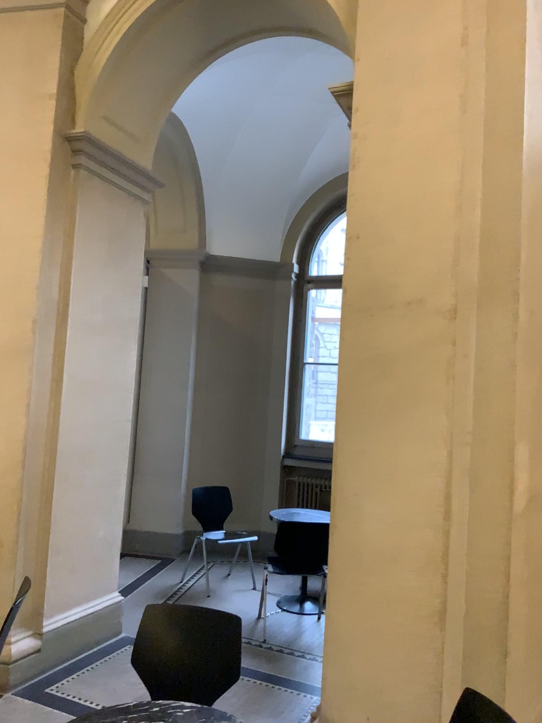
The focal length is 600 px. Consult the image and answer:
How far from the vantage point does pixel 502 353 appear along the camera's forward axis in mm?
2449

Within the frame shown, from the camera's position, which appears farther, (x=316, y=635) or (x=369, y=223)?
(x=316, y=635)

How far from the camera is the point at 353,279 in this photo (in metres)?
2.70

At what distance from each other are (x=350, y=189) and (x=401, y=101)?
16.7 inches

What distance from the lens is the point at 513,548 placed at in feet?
7.99

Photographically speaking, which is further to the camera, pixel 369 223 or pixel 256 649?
pixel 256 649

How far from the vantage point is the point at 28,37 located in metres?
3.65

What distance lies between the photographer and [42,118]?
362 centimetres

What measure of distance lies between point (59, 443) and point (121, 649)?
4.69ft

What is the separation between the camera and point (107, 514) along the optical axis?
4.07 m

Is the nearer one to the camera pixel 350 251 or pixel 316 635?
pixel 350 251

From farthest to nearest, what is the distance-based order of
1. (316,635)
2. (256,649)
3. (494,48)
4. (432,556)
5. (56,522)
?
1. (316,635)
2. (256,649)
3. (56,522)
4. (494,48)
5. (432,556)

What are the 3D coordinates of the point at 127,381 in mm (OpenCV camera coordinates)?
(-999, 150, 4160)

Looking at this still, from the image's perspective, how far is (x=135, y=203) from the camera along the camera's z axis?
4.24m

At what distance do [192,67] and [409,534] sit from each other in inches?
132

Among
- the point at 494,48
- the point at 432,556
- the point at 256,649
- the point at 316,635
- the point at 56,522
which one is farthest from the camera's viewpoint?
the point at 316,635

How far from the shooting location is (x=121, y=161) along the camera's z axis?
4.03 metres

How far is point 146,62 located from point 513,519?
11.3 feet

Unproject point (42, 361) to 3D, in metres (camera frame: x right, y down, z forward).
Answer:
(-1.34, 0.01, 3.51)

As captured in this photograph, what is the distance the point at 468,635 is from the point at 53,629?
96.0 inches

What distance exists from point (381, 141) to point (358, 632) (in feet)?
6.97

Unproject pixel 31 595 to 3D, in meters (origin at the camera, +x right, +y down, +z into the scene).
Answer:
(-1.38, 1.36, 3.47)

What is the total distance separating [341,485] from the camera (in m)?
2.63
